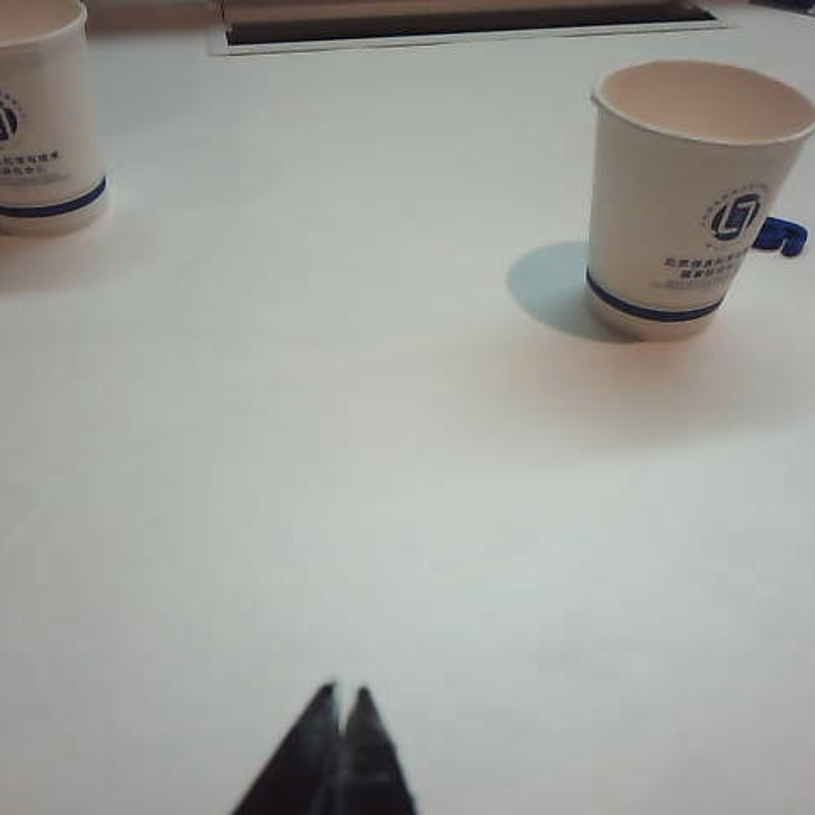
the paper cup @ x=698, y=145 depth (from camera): 24.2 centimetres.
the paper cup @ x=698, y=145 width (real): 6.0 centimetres.
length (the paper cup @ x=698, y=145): 9.9 centimetres.
